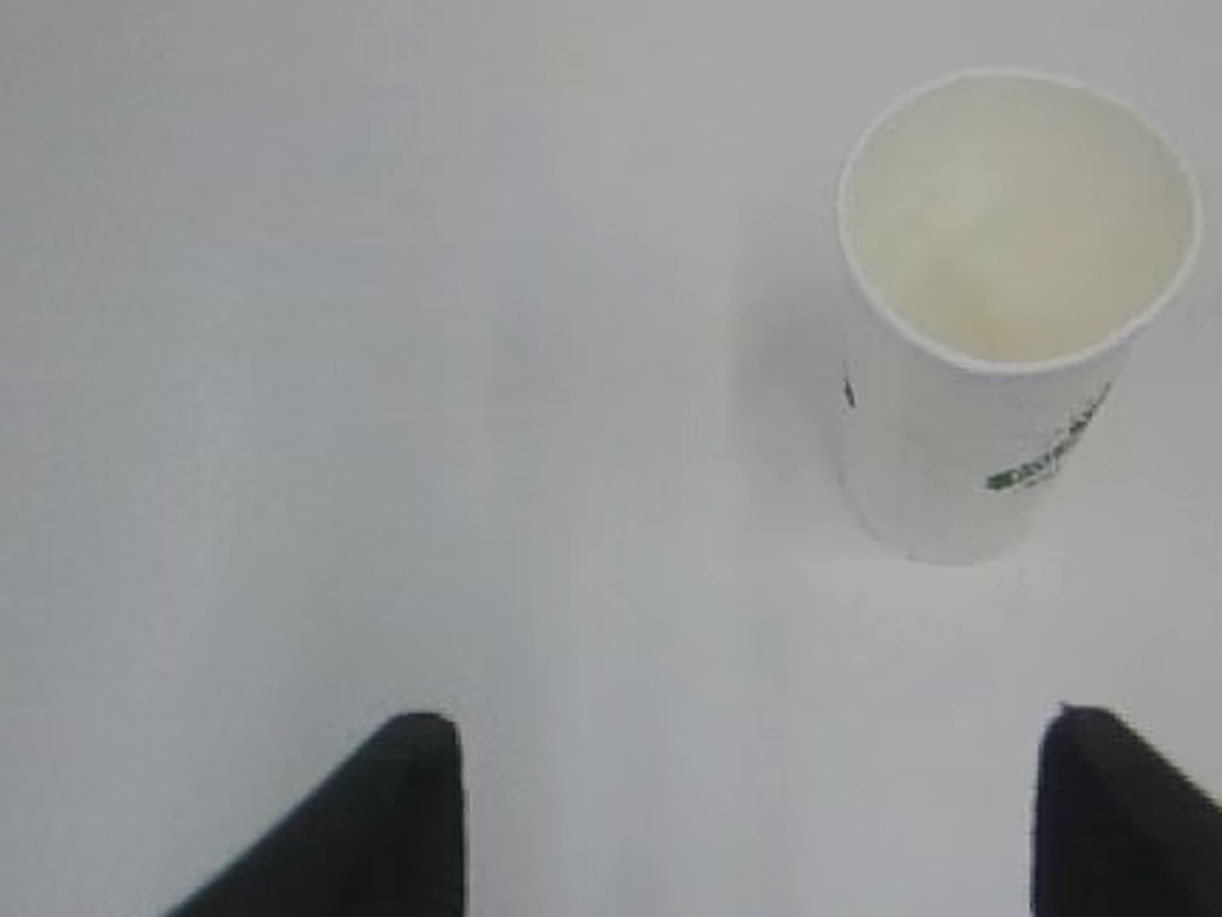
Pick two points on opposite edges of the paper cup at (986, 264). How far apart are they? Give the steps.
Real span ≈ 12.1 cm
Endpoints: (845, 486), (1097, 92)
Apparent span = sqrt((1097 - 845)^2 + (486 - 92)^2) = 468 px
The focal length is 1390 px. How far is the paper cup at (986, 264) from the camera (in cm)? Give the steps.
Distance = focal length * real span / apparent span = 1390 * 12.1 / 468 = 35.9 cm
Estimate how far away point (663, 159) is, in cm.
47.3
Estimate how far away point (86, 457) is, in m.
0.402
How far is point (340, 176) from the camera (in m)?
0.465
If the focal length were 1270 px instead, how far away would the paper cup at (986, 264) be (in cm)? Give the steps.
Distance = focal length * real span / apparent span = 1270 * 12.1 / 468 = 32.8 cm
